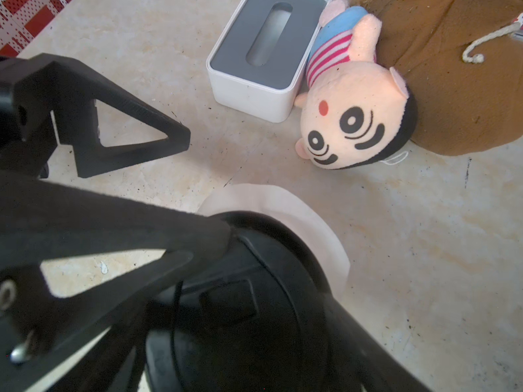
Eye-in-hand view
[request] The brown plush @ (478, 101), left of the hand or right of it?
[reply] right
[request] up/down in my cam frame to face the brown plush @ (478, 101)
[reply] up
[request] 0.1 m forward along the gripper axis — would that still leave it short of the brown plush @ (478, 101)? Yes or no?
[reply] yes
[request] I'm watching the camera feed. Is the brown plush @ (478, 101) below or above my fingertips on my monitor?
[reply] above
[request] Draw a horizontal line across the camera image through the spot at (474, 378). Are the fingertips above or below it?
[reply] above
